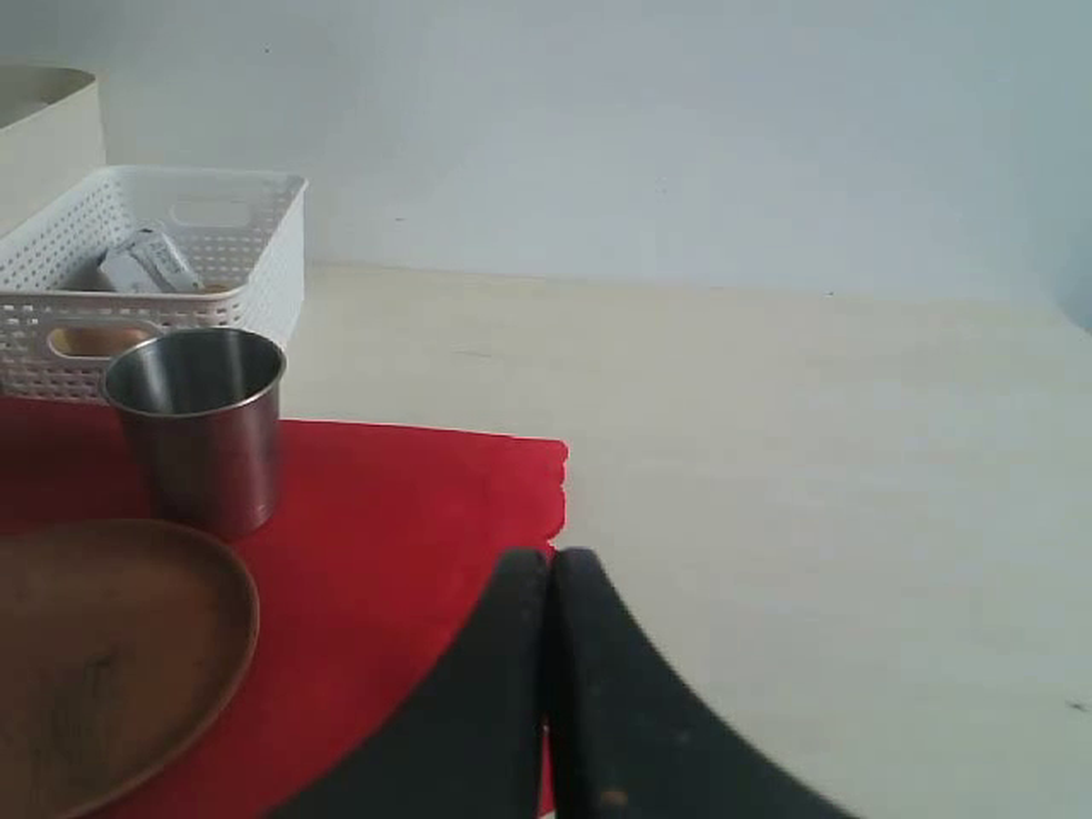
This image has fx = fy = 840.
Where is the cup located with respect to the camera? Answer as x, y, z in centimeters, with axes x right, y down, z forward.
(-17.2, 0.9, 41.8)
